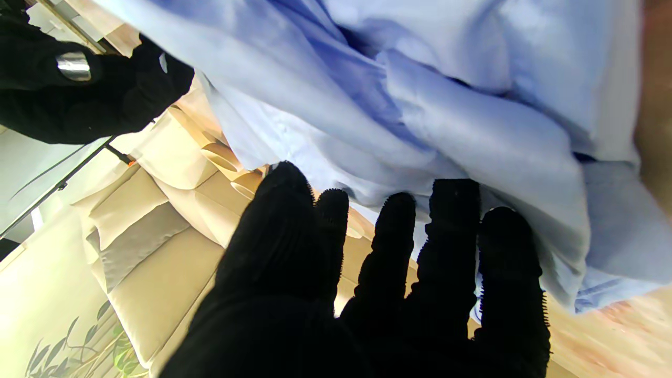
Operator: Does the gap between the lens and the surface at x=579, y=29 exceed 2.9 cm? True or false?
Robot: true
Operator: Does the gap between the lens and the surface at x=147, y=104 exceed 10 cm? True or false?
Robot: true
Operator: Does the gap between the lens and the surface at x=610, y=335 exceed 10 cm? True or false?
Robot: true
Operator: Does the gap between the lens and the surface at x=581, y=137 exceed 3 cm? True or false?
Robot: true
